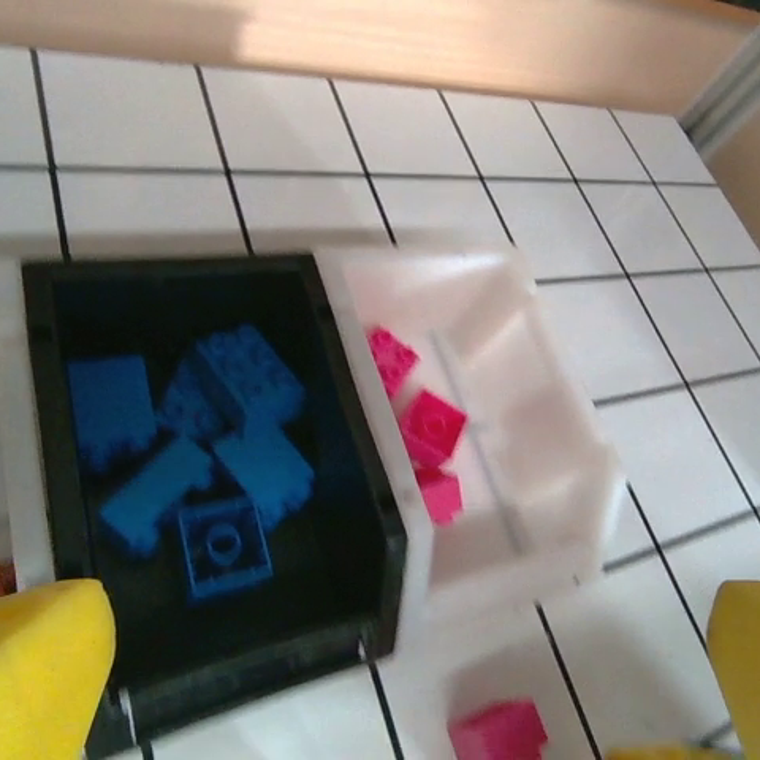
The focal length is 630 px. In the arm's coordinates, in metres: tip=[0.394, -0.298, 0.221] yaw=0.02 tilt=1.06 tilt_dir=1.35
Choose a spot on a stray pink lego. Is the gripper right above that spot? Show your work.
Stray pink lego: at (497, 733)
Spot straight below the gripper: (223, 701)
Offset right in the image: about 0.118 m
Offset up in the image: about -0.008 m
Image right, in the arm's axes = (cos(yaw), sin(yaw)) = (cos(0.02), sin(0.02)) = (1.000, 0.020)
Image up, in the arm's axes = (-sin(yaw), cos(yaw)) = (-0.020, 1.000)
Move = offset right * image right + offset up * image up = 0.118 * (1.000, 0.020) + (-0.008) * (-0.020, 1.000) = (0.118, -0.006) m
New position = tip + move = (0.394, -0.298) + (0.118, -0.006) = (0.512, -0.304) m
Length of the move = sqrt(0.118^2 + (-0.006)^2) = 0.118 m
Lined up (within 0.02 m)? 0.118 >= 0.02, so no
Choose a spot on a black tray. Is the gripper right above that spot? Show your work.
Black tray: at (364, 507)
Spot straight below the gripper: (223, 701)
Offset right in the image: about 0.041 m
Offset up in the image: about 0.070 m
Image right, in the arm's axes = (cos(yaw), sin(yaw)) = (cos(0.02), sin(0.02)) = (1.000, 0.020)
Image up, in the arm's axes = (-sin(yaw), cos(yaw)) = (-0.020, 1.000)
Move = offset right * image right + offset up * image up = 0.041 * (1.000, 0.020) + 0.070 * (-0.020, 1.000) = (0.040, 0.071) m
New position = tip + move = (0.394, -0.298) + (0.040, 0.071) = (0.434, -0.227) m
Length of the move = sqrt(0.040^2 + 0.071^2) = 0.081 m
Lined up (within 0.02 m)? 0.081 >= 0.02, so no
